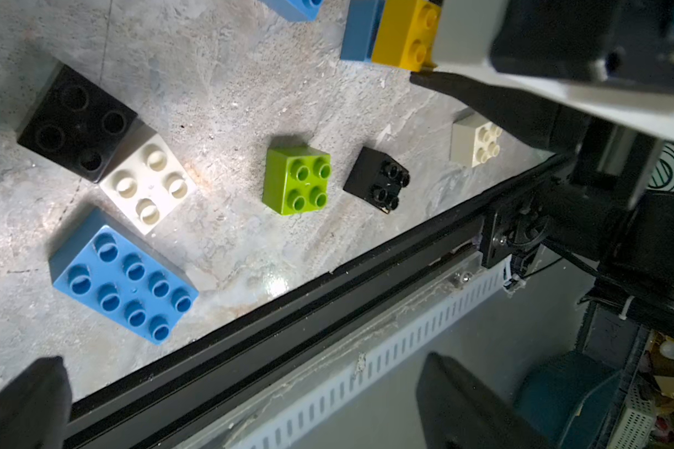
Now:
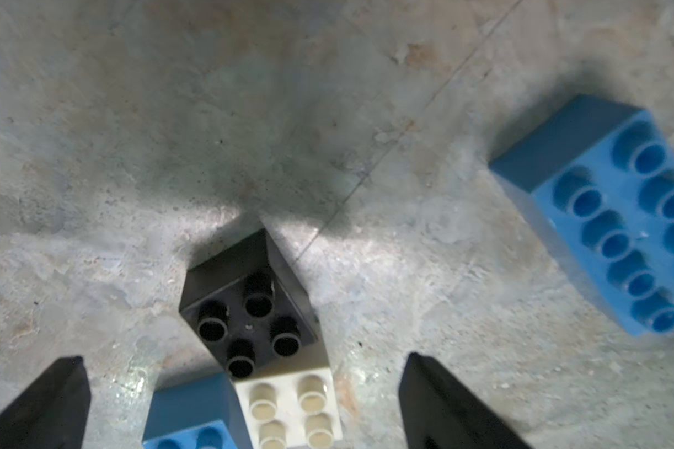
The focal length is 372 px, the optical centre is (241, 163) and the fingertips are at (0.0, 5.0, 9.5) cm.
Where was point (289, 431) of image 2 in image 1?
[158, 200]
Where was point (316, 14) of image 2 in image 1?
out of view
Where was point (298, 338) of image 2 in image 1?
[120, 112]
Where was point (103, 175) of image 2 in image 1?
out of view
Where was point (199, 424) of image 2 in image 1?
[91, 239]
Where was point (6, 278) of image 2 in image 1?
out of view
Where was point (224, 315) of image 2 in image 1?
[53, 121]
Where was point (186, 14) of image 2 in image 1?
out of view
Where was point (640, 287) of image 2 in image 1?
out of view
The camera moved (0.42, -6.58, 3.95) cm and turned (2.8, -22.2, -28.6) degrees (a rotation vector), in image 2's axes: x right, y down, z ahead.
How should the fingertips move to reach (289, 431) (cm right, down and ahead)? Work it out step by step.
Match in image 1: (158, 200)
Lens distortion: small
With the camera's turn undone = (158, 200) rotated by (-2.8, 22.2, 28.6) degrees = (286, 209)
Disparity in y = 209 - 431 = -222 px
Pixels from centre = 209 - 163 = 46 px
Depth = (focal length * move down - pixels from centre * move ahead) / disparity = (372 * (-6.58) - 46 * 3.95) / (-222) = (-2447.76 - 181.7) / (-222) = -2629.46 / (-222) = 11.8 cm
Right of the camera: about 1.5 cm
Down from the camera: about 8.0 cm
Offset = (right, down, depth) - fingertips = (1.5, 8.0, 11.8) - (0.0, 5.0, 9.5) = (1.5, 3.0, 2.3) cm
Between the fingers? no
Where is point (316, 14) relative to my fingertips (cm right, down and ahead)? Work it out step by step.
Match in image 1: out of view, so can't triangulate
Depth by eye: about 10.1 cm
Right of the camera: about 2.0 cm
Down from the camera: about -3.8 cm
Offset = (right, down, depth) - fingertips = (2.0, -3.8, 10.1) - (0.0, 5.0, 9.5) = (2.0, -8.8, 0.6) cm
Between the fingers? no
